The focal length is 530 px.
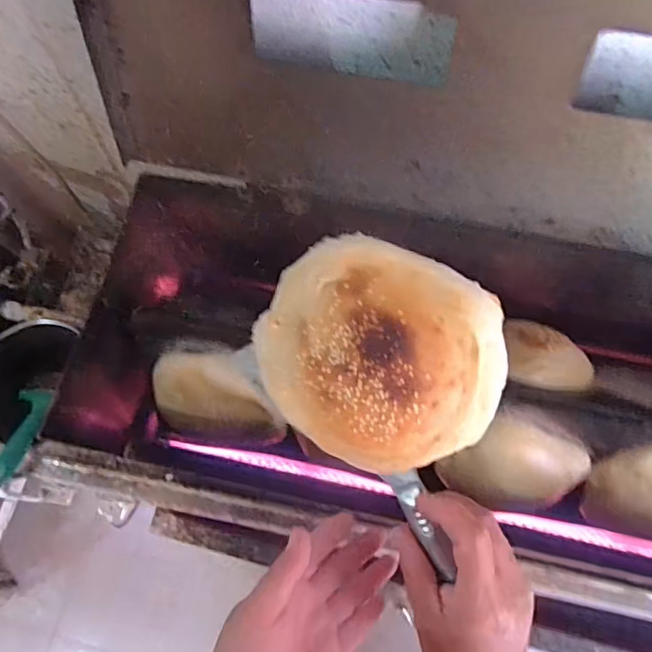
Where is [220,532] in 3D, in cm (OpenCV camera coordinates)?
(-14.1, 27.5, 70.3)

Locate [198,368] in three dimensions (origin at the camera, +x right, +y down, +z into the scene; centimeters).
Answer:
(-12.3, 4.1, 51.2)

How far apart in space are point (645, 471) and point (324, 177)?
15.66 inches

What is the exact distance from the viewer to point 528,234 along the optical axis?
49.0cm

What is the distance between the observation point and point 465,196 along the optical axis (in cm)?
48.1

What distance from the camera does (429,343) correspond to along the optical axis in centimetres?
28.6

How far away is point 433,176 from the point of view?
0.478m

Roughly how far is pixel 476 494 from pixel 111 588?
1.068 meters

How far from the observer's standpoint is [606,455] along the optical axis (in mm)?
482

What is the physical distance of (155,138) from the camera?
0.512 m

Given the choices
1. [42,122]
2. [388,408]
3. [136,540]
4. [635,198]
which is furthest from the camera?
[136,540]

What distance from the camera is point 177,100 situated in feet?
1.587

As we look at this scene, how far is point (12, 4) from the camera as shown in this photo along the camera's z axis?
20.77 inches

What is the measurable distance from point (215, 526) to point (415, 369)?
0.521 metres

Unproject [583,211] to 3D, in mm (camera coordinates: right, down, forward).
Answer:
(225, -100, 463)

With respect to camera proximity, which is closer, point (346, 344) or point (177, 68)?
point (346, 344)

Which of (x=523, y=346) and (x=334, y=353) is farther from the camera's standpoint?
(x=523, y=346)

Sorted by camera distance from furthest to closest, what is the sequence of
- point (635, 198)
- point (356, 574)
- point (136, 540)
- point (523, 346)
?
point (136, 540) → point (523, 346) → point (635, 198) → point (356, 574)

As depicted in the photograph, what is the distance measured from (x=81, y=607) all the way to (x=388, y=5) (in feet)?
4.368

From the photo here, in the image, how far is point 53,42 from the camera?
0.568 metres

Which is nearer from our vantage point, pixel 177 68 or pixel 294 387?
pixel 294 387

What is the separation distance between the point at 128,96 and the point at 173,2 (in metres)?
0.097

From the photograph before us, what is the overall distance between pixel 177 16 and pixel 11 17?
236 millimetres
